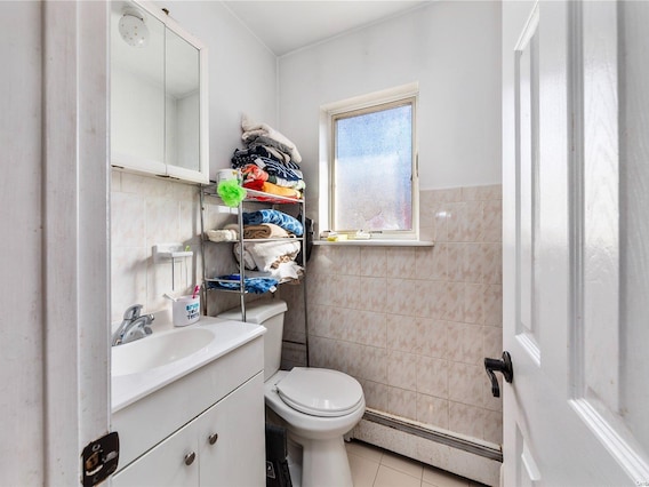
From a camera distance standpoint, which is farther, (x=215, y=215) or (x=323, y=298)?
(x=323, y=298)

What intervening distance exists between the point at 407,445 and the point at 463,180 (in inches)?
55.5

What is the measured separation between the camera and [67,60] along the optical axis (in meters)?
0.26

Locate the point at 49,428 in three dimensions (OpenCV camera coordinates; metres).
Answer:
(-0.26, 0.17, 0.24)

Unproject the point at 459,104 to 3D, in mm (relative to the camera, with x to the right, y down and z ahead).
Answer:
(674, -699, 1414)

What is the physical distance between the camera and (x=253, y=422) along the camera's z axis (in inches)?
39.6

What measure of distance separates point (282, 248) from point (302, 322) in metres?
0.60

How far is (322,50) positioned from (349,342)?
179cm

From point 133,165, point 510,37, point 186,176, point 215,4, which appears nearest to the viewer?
point 510,37

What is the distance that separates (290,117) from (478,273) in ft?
4.76

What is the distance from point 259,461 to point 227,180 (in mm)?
1148

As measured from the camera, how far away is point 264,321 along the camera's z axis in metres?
1.35

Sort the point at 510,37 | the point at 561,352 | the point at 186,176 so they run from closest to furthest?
the point at 561,352 < the point at 510,37 < the point at 186,176

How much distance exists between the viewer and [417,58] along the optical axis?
149cm

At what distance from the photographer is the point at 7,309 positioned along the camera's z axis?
22 cm

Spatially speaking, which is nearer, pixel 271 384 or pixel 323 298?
pixel 271 384

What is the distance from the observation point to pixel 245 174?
1.34 meters

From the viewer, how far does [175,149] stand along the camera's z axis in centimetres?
115

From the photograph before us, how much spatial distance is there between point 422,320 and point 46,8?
1.59 metres

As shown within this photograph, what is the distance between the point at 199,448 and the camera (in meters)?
0.79

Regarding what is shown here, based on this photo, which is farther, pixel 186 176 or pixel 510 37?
pixel 186 176

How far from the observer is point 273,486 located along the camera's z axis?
1174 millimetres

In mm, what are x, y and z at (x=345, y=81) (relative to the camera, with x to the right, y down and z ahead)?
(118, -975, 1655)
